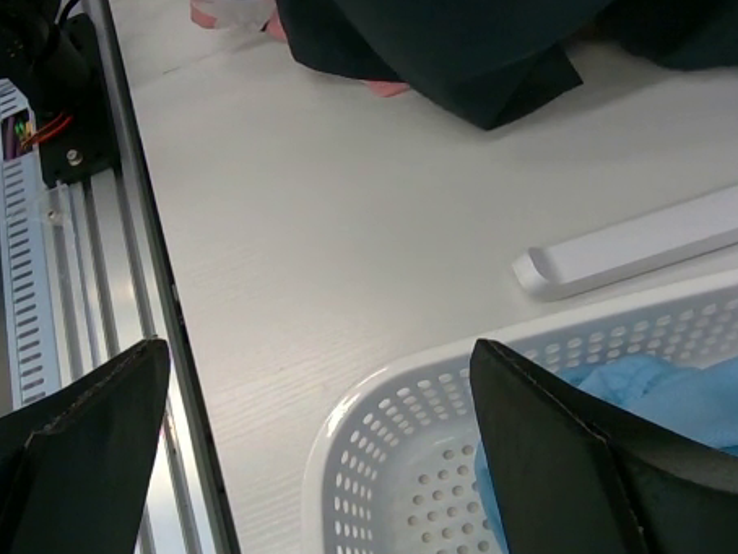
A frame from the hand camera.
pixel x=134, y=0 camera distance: 62.4 cm
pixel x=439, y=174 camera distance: 47.5 cm
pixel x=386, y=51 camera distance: 41.8 cm
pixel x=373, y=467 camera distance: 36.5 cm
